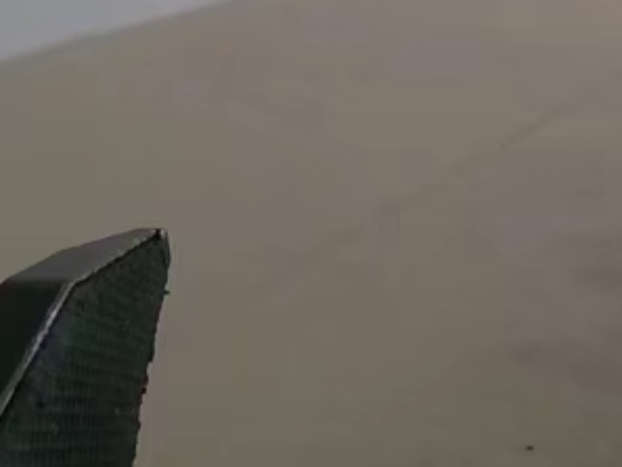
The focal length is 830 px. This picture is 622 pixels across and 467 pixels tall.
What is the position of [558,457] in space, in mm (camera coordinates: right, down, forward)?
(71, 64, 235)

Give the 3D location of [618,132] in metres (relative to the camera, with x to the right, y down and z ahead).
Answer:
(0.168, -0.055, 0.437)

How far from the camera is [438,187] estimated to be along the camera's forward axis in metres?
0.402

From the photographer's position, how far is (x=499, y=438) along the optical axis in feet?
0.807

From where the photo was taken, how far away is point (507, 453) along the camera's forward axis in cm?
24.0

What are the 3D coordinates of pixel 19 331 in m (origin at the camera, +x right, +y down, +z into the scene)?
(-0.025, 0.008, 0.073)

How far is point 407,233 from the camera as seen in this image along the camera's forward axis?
36.5 cm

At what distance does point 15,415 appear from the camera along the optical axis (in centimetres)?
6.8

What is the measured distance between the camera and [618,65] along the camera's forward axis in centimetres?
53.7

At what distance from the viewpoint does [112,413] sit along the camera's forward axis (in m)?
0.088

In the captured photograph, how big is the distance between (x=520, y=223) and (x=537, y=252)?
2.7cm

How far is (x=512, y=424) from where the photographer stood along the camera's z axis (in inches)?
9.86

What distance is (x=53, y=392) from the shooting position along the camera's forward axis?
0.074 m

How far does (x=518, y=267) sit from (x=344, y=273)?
7.1 cm
